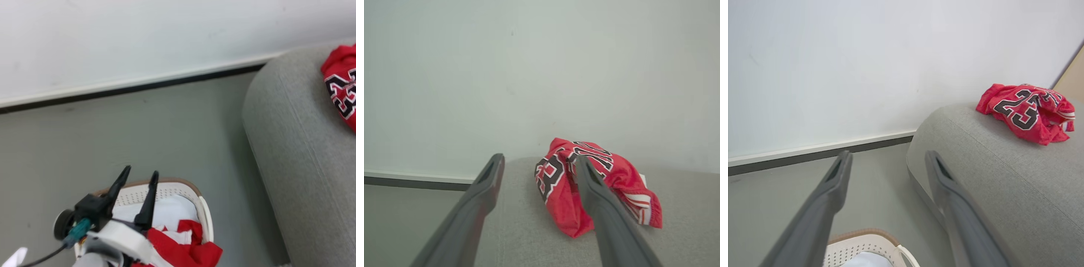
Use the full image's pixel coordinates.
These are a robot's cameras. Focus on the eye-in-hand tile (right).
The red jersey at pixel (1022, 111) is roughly 5 inches across.
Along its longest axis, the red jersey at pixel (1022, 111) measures 9 inches.
